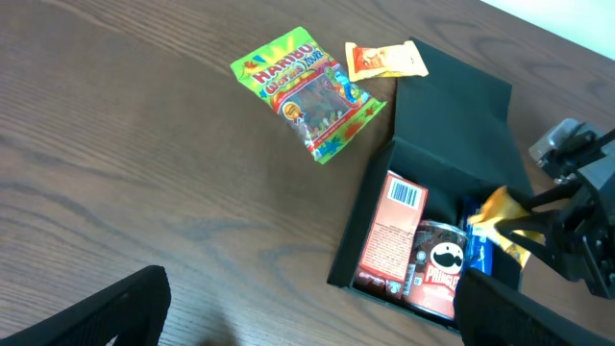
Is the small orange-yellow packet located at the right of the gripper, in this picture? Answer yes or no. yes
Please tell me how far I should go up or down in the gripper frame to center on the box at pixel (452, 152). 3.0 inches down
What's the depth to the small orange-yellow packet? 18.6 inches
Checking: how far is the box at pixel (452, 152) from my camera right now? 15.4 inches
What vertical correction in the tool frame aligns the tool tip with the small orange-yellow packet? 0.7 inches up
